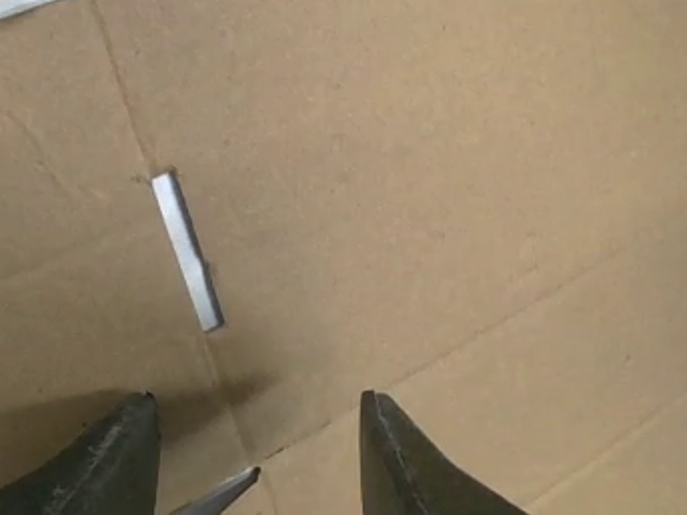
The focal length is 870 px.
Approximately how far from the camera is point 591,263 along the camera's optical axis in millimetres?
205

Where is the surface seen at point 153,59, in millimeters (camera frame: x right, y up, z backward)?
(-30, 31, -136)

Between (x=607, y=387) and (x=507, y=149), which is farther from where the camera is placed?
(x=607, y=387)

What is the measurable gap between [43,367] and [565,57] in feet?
0.397

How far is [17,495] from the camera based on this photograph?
0.094 meters

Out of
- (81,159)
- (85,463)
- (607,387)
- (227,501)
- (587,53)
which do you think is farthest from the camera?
(607,387)

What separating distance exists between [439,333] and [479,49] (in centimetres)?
5.8

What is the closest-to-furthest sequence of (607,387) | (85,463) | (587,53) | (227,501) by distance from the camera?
(85,463) < (227,501) < (587,53) < (607,387)

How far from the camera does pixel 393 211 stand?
17.0cm

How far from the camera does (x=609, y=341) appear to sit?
216mm

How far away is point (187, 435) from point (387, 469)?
0.200 ft

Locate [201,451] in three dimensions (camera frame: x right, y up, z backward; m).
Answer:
(-0.027, -0.036, -0.159)

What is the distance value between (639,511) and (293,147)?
15.6 centimetres

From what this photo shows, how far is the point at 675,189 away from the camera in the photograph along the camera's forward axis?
0.215 meters

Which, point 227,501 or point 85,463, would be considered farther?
point 227,501

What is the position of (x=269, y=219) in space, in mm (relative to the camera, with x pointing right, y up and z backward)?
(-13, 7, -155)

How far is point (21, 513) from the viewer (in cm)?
8.8

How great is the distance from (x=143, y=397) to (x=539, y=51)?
10.5 cm

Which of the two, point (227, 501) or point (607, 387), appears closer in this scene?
point (227, 501)

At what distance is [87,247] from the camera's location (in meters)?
0.138

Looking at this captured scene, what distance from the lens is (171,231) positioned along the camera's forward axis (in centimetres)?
14.5

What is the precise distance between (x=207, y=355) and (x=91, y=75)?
53mm

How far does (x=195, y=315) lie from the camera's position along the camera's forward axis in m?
0.151
